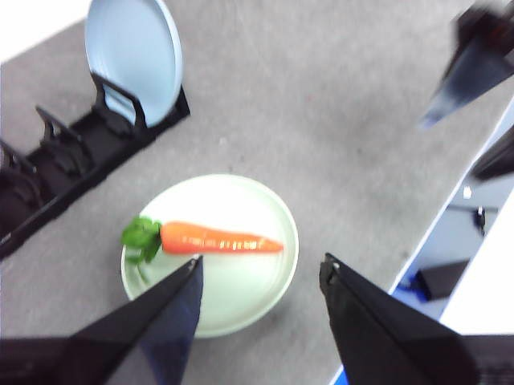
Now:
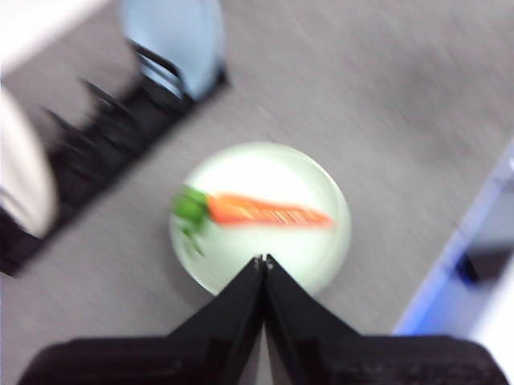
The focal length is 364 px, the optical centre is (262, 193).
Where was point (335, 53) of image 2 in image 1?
[294, 88]
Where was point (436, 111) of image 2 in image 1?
[388, 146]
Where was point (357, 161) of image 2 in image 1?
[313, 192]
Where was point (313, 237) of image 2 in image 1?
[267, 268]
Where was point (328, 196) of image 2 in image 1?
[284, 226]
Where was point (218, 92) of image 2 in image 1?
[178, 120]
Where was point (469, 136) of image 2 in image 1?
[419, 171]
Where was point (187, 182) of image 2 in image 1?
[139, 209]
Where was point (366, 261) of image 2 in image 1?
[320, 293]
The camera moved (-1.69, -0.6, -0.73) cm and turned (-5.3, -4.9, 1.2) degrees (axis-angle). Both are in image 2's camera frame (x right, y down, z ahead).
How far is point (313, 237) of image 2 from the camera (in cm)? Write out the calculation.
Same point in image 1: (267, 268)
Lens distortion: small
Corrected for the turn = (267, 268) rotated by (5.3, 4.9, -1.2) degrees = (299, 233)
Shift in x = 299 - 313 = -14 px
Pixels from centre = 299 - 262 = 37 px
Depth = (focal length × move right - pixels from centre × move ahead) / shift = (364 × (-1.69) - 37 × (-0.73)) / (-14) = (-615.16 - (-27.01)) / (-14) = -588.15 / (-14) = 42.0 cm
